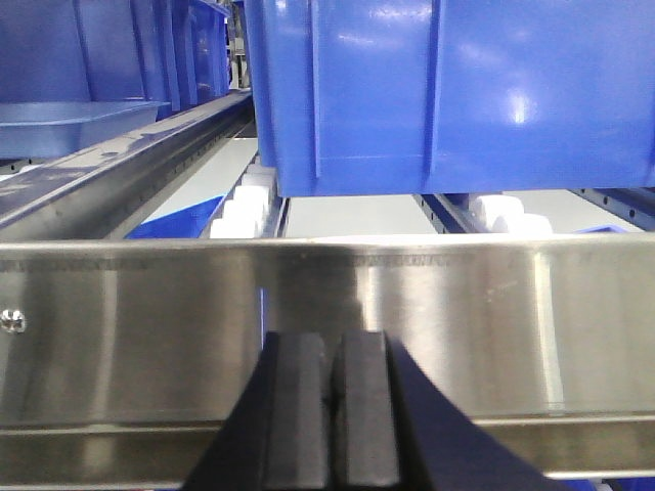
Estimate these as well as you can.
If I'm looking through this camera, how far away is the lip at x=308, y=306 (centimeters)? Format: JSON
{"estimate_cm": 19.0}
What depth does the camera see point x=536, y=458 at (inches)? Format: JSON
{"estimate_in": 7.8}
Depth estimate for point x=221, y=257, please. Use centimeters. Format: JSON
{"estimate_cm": 18.4}
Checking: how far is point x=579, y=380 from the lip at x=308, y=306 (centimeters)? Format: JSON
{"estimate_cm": 10.8}
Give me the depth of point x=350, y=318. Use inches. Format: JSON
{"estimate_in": 7.6}
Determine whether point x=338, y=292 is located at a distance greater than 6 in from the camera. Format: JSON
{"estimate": true}
